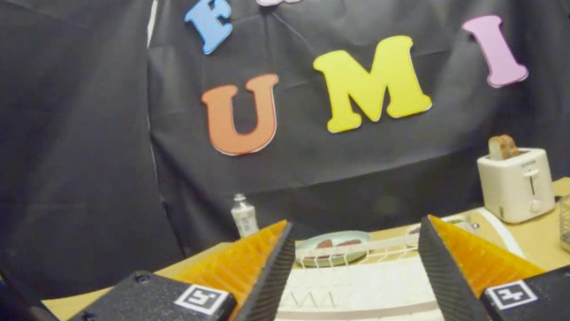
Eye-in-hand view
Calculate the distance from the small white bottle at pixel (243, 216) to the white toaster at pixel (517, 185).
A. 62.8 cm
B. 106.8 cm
A
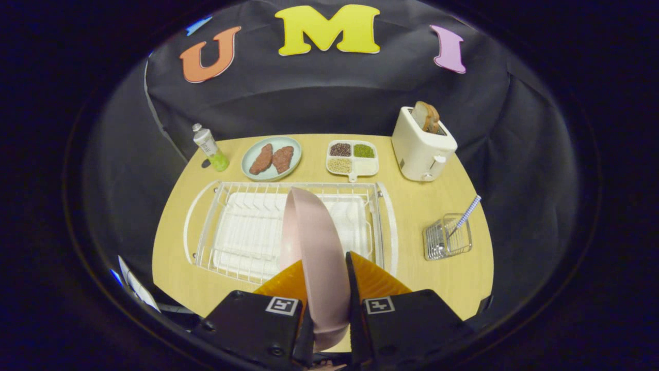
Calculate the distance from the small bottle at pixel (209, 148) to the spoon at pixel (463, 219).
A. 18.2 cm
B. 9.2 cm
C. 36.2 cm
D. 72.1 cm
D
